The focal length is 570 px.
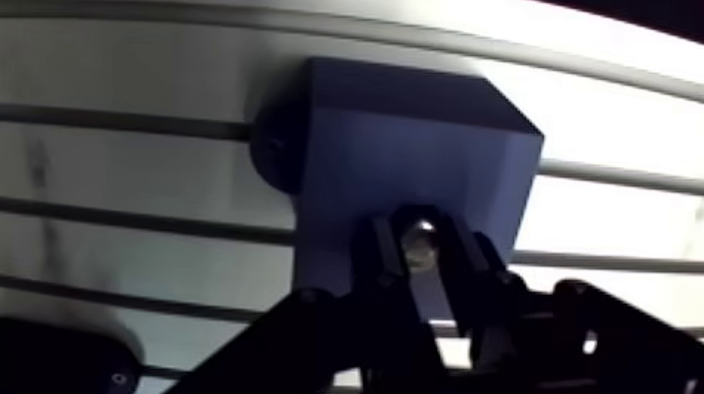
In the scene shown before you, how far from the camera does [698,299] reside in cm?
30.4

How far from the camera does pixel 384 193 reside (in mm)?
177

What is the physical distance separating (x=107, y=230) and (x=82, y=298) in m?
0.050

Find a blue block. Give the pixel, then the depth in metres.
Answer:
(420, 145), 0.171 metres

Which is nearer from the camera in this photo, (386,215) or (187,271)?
(386,215)

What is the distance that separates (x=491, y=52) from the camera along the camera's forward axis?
0.234 metres

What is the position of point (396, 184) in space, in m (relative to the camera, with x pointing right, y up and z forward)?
(0.014, 0.004, 0.176)

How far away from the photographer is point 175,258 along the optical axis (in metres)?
0.268

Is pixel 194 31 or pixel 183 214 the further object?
pixel 183 214

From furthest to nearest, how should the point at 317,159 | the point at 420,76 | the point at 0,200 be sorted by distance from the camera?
the point at 0,200 → the point at 420,76 → the point at 317,159

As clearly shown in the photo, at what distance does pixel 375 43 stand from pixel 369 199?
0.080 m

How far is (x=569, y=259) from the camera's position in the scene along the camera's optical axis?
285mm

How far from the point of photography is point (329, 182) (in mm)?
174

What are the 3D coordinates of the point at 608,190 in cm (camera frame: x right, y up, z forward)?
(12.8, 0.3, 26.4)

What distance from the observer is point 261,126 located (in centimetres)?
22.9

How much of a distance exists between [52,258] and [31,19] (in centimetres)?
12.3

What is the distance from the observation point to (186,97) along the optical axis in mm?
231

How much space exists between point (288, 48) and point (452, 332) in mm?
168
